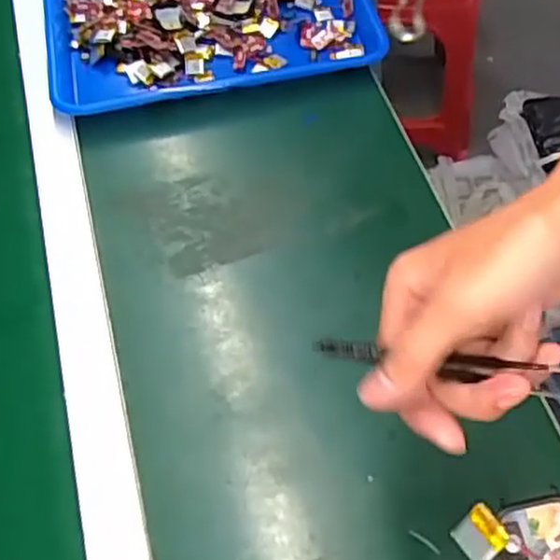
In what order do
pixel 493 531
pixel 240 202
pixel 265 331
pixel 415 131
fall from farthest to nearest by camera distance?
1. pixel 415 131
2. pixel 240 202
3. pixel 265 331
4. pixel 493 531

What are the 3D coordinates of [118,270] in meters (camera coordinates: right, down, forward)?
(-0.134, -0.009, 0.616)

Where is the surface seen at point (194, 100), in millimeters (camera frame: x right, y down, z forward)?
(-84, -176, 715)

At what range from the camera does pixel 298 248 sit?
0.624 meters

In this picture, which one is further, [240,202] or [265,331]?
[240,202]

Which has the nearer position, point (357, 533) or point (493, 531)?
point (493, 531)

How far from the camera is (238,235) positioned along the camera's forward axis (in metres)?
0.632

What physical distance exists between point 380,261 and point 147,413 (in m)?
0.221

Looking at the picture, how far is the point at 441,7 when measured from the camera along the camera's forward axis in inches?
50.01

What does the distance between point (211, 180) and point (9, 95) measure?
0.792 ft

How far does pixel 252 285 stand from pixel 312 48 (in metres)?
0.275

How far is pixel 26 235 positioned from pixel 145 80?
20.1 cm

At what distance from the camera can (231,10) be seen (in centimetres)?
75.0

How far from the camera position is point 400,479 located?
528 millimetres

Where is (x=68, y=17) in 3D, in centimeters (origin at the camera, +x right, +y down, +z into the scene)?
(-22.2, -27.6, 75.9)

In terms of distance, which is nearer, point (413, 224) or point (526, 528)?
point (526, 528)

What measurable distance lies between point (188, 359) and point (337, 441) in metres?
0.130

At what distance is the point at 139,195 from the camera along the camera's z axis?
664mm

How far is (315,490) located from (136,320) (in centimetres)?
19.2

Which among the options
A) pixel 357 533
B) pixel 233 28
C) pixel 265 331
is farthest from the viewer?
pixel 233 28

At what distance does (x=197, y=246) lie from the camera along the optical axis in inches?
24.71

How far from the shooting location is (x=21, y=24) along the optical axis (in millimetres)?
787

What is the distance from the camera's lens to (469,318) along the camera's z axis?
315 mm
